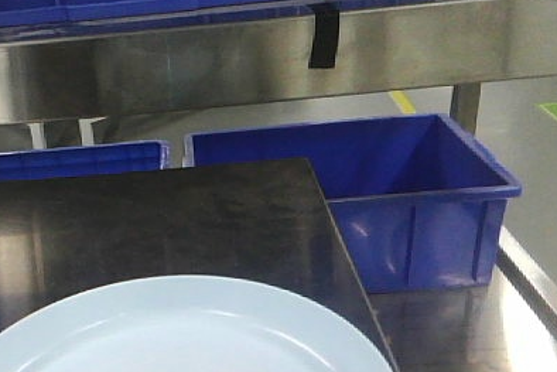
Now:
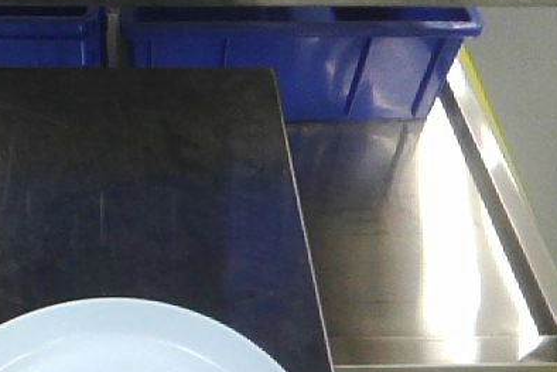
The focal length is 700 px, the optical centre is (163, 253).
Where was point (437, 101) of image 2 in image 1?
[496, 267]
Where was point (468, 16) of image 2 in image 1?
[504, 180]
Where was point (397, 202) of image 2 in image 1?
[474, 356]
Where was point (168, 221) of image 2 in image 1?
[219, 247]
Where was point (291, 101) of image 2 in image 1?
hidden
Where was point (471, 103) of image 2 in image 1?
[531, 266]
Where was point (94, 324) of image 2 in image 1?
[152, 302]
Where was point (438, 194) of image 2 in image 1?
[515, 346]
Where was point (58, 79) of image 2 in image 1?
[123, 178]
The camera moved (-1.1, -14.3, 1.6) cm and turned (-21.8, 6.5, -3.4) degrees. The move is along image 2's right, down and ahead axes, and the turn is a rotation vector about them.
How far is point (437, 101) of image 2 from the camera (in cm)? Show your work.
Same point in image 1: (496, 267)
Lens distortion: small
Without the rotation = (496, 267) rotated by (21.8, -6.5, 3.4) degrees = (426, 14)
Shift in y = 14 - 101 = -87 px
Pixels from centre = 14 - 253 = -239 px
Depth = (focal length · move down - pixels from centre · move ahead) / shift = (700 · (-14.3) - (-239) · 1.6) / (-87) = (-10010 - (-382.4)) / (-87) = -9627.6 / (-87) = 110.7 cm
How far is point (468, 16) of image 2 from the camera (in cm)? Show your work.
Same point in image 1: (504, 180)
Lens distortion: small
Without the rotation = (504, 180) rotated by (21.8, -6.5, 3.4) degrees = (454, -83)
Shift in y = -83 - 16 = -99 px
Pixels from centre = -83 - 253 = -336 px
Depth = (focal length · move down - pixels from centre · move ahead) / shift = (700 · (-14.3) - (-336) · 1.6) / (-99) = (-10010 - (-537.6)) / (-99) = -9472.4 / (-99) = 95.7 cm
